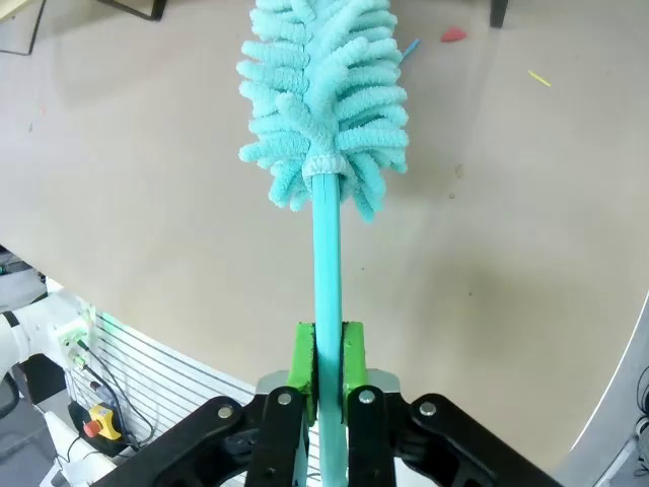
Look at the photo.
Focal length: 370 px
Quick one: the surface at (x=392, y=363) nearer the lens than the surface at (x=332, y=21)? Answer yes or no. No
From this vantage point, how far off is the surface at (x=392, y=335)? ~34.8 centimetres
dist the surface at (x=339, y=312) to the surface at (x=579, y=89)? ~29.5 centimetres
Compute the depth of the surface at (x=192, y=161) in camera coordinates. ~38.9 centimetres
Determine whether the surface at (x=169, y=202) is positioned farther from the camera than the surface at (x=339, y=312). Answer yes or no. Yes
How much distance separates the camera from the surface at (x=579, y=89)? ~24.4 centimetres
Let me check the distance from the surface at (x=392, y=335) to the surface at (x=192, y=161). ~28.5 centimetres
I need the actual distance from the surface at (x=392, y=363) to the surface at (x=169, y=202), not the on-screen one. ~31.0 centimetres
